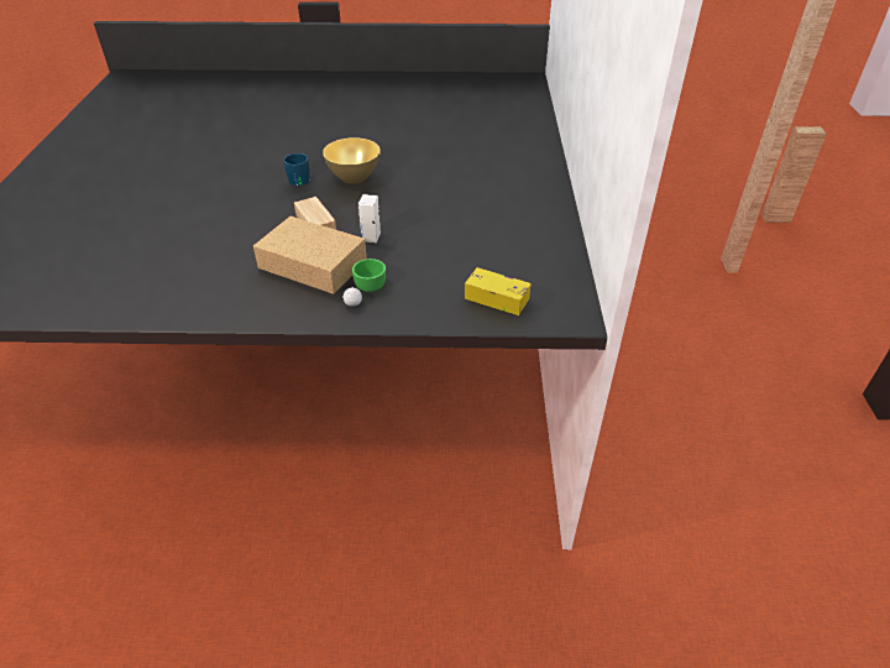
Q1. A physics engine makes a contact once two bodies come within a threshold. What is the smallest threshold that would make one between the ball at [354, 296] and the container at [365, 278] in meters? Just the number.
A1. 0.021

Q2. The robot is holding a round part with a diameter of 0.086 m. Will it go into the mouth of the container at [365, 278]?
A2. no

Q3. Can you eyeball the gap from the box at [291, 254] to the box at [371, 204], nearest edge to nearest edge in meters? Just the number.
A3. 0.049

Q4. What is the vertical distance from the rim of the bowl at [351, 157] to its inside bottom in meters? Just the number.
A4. 0.059

